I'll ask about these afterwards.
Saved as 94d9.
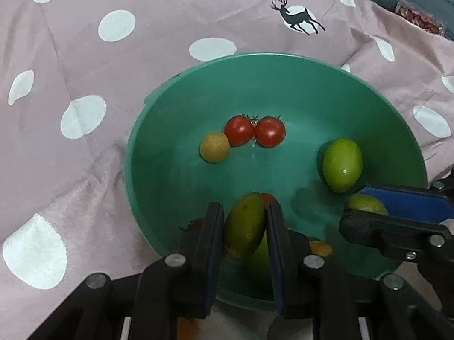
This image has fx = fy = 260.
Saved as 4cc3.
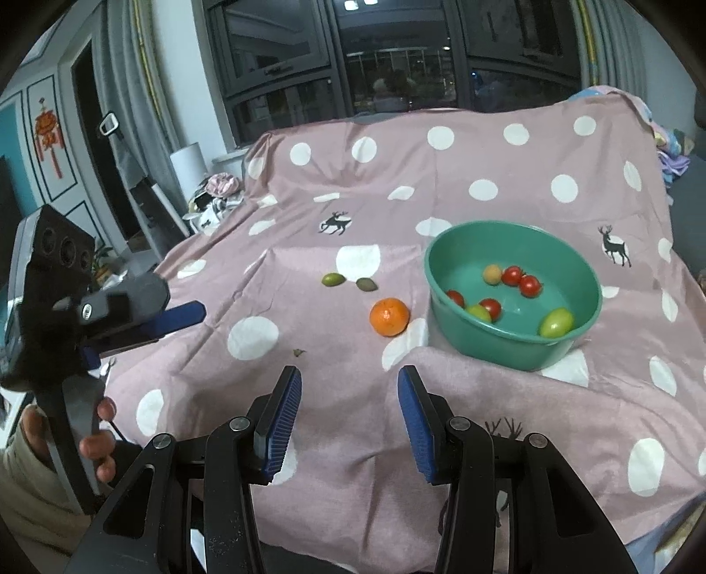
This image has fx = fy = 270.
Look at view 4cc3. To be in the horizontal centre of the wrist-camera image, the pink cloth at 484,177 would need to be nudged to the left.
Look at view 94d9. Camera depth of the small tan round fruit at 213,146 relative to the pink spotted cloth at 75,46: closer.
